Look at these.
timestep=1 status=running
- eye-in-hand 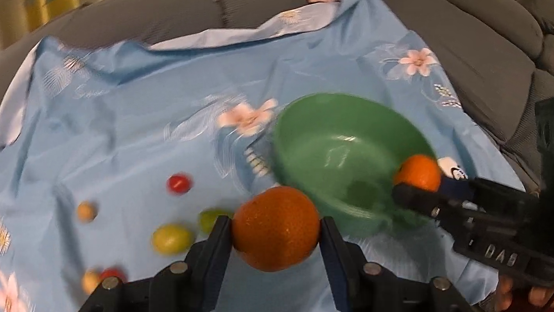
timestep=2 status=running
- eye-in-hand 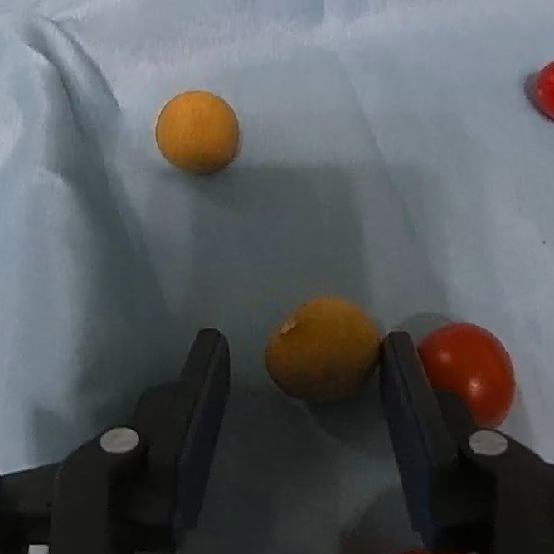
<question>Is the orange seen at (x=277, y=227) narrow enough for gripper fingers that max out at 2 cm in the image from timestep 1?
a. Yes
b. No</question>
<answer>b. No</answer>
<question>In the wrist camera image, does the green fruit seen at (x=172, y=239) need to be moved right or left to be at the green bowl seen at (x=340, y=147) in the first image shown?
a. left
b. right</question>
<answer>b. right</answer>
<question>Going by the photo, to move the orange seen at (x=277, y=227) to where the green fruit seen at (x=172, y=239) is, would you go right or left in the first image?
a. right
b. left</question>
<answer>b. left</answer>
